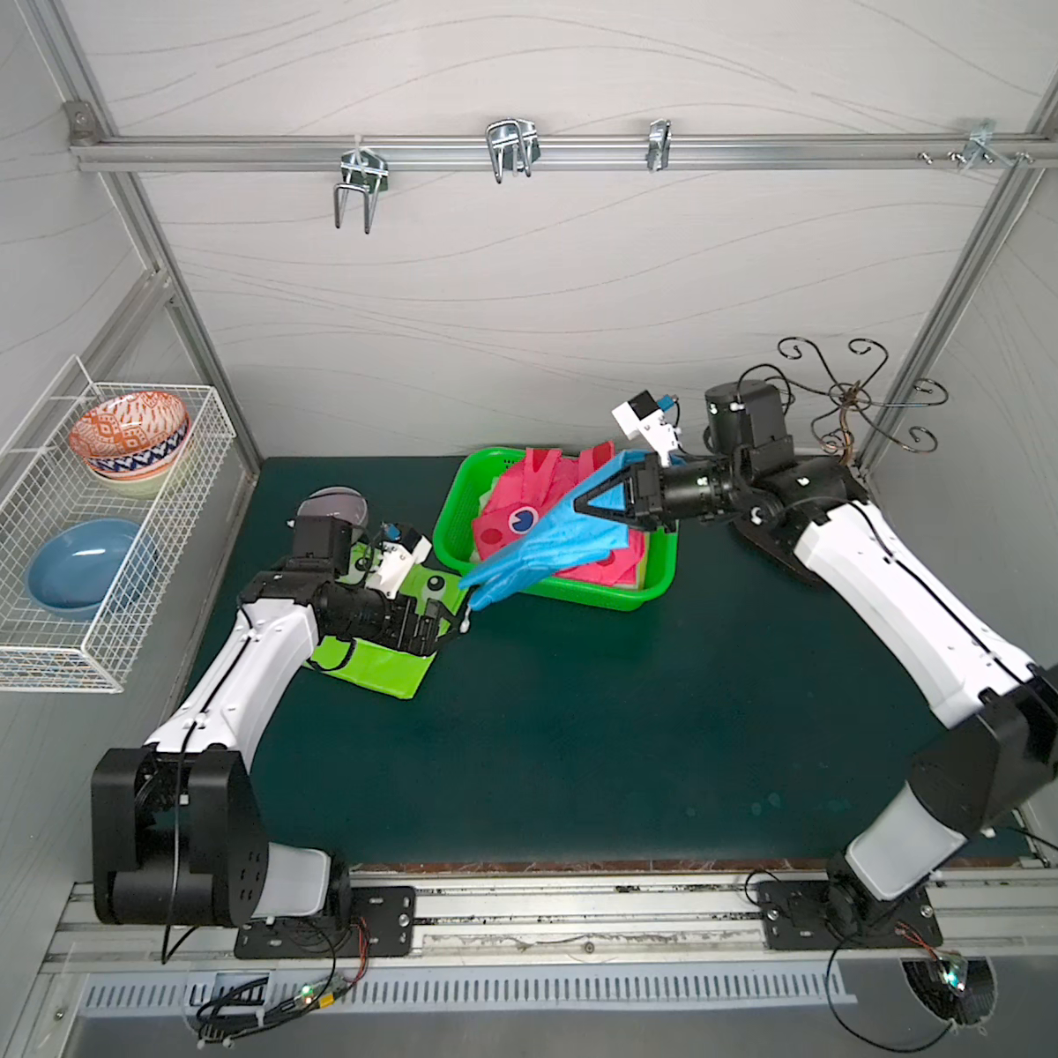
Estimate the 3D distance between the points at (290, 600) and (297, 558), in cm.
9.8
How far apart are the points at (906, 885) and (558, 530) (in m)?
0.480
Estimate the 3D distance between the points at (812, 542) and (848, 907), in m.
0.407
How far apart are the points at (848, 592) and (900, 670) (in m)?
0.070
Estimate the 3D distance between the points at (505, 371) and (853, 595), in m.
0.744
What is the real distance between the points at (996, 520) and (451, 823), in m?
0.771
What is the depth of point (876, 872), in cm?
63.1
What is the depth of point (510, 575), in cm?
71.6
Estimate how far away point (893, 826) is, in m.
0.589
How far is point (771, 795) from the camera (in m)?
0.845
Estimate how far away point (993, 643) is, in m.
0.469
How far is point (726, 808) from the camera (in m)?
0.837
